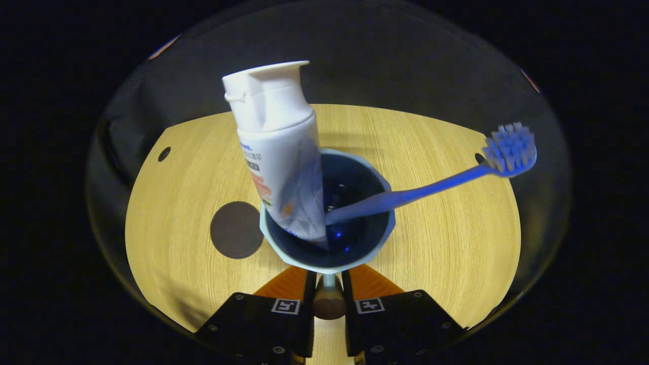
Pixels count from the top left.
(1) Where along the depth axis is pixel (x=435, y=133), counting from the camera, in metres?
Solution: 0.306 m.
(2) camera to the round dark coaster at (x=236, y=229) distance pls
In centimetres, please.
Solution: 20.2 cm.
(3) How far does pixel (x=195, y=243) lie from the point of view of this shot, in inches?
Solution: 7.3 in.
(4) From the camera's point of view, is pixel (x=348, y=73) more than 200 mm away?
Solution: Yes.
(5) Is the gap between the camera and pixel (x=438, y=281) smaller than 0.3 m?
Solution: Yes.
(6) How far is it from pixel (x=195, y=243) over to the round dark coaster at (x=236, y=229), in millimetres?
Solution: 92 mm.
